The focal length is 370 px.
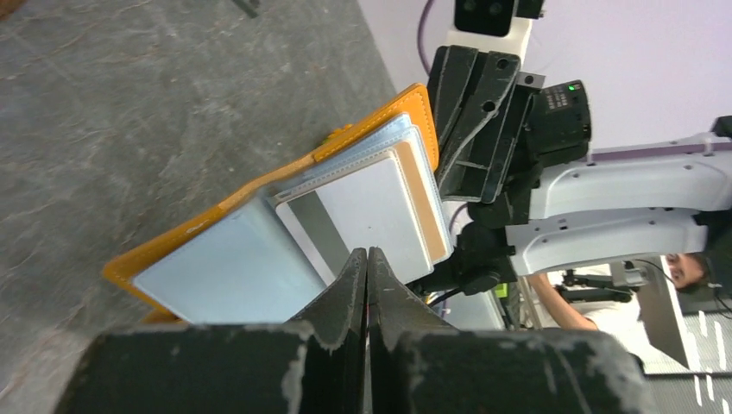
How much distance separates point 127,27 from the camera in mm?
247

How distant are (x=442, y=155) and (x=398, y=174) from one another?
6.4 cm

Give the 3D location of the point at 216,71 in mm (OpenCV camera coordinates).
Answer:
(-129, -114, 308)

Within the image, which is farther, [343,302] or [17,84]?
[17,84]

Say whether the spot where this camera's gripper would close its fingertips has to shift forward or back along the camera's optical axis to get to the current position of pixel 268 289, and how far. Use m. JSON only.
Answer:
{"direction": "forward", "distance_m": 0.021}

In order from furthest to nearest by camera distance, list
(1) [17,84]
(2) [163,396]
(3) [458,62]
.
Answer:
1. (3) [458,62]
2. (1) [17,84]
3. (2) [163,396]

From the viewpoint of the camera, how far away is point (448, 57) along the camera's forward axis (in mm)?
259

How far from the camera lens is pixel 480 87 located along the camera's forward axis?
0.806ft

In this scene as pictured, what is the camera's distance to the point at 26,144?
18.5 cm

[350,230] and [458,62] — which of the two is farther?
[458,62]

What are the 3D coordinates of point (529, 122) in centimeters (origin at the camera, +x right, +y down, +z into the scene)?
(13.6, -7.4, 32.1)

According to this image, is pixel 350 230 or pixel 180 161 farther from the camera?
pixel 180 161

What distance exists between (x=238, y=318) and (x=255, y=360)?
0.504 feet

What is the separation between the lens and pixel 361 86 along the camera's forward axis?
0.558 meters

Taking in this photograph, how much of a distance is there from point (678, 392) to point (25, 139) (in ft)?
16.695

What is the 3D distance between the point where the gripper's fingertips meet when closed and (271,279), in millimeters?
49

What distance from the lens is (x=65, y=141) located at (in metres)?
0.200

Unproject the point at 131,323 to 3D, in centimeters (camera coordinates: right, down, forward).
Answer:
(-13.5, 6.5, 20.7)

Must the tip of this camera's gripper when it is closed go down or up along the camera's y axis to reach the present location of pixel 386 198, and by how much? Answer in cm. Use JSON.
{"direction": "up", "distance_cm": 2.3}

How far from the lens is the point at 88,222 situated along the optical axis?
200mm

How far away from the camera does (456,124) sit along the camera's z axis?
0.235 metres

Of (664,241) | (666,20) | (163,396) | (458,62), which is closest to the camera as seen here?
(163,396)

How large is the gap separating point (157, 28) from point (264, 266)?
216 millimetres

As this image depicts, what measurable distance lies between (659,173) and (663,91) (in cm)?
37.0

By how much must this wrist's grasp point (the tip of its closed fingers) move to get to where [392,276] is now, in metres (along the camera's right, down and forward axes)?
(0.008, 0.001, -0.041)

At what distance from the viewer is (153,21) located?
0.265 meters

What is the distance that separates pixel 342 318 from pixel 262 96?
0.319m
